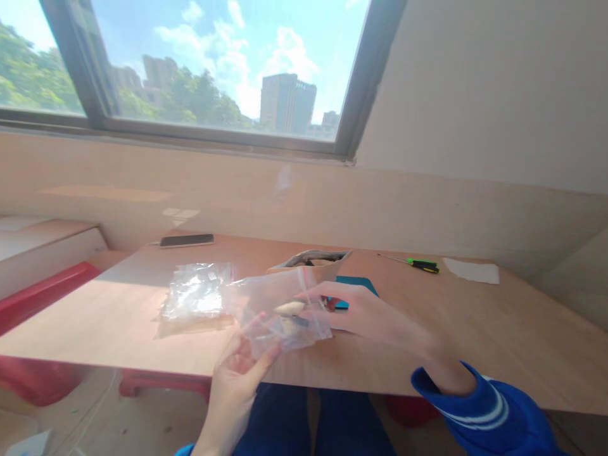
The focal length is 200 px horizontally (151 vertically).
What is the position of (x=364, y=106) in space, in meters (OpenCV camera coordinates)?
(0.150, -0.410, 0.526)

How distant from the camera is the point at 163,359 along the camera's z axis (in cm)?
31.4

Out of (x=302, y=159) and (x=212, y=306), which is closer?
(x=212, y=306)

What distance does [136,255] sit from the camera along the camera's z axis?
0.57m

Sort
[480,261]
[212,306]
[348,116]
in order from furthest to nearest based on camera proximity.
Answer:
[480,261]
[348,116]
[212,306]

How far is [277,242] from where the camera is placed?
741 mm

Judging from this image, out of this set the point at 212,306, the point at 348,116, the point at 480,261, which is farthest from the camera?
the point at 480,261

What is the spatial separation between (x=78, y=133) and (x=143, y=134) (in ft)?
0.66

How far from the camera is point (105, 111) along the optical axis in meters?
0.54

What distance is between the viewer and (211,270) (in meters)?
0.48

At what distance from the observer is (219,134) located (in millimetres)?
558

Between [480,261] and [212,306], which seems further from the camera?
[480,261]

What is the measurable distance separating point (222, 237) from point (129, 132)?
0.48 metres

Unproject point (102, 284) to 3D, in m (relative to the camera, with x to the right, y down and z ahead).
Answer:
(-0.464, 0.173, 0.441)

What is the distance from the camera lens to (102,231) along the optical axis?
2.395ft

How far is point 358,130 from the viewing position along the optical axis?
0.56 metres

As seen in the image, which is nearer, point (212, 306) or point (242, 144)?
point (212, 306)

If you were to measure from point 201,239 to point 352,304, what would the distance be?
614 mm

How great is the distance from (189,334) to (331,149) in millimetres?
676

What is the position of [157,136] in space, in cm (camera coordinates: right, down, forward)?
(-42.2, -35.0, 56.3)

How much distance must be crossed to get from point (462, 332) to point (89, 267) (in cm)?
113.2

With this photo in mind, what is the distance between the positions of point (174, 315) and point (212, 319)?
0.236 ft

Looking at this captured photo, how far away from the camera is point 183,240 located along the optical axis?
660 mm
